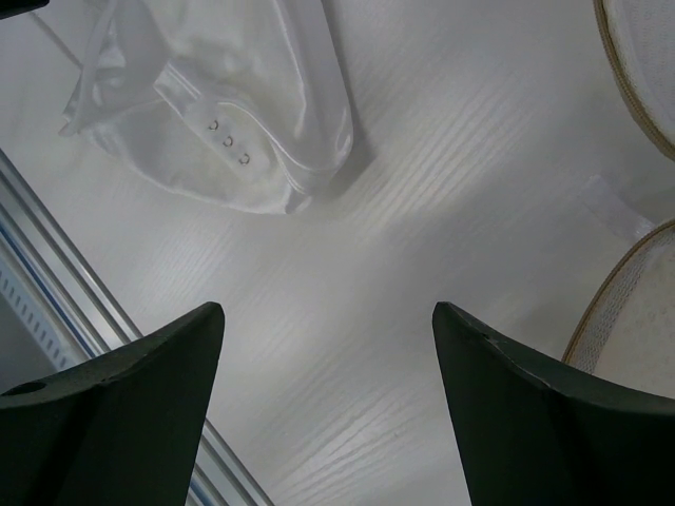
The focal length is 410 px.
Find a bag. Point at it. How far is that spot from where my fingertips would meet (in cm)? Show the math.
Where the fingertips would meet: at (327, 312), depth ≈ 14.9 cm
Bag: at (216, 97), depth ≈ 19.9 cm
Forward = object depth − fingertip depth = 19.9 − 14.9 = 5.0 cm
Right of the fingertips ≈ -5.5 cm
Down from the fingertips ≈ -9.7 cm
Distance = √(forward² + right² + down²) = √(5.0² + (-5.5)² + (-9.7)²) = 12.2 cm
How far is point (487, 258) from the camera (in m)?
0.188
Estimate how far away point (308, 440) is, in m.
0.268
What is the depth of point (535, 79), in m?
0.162
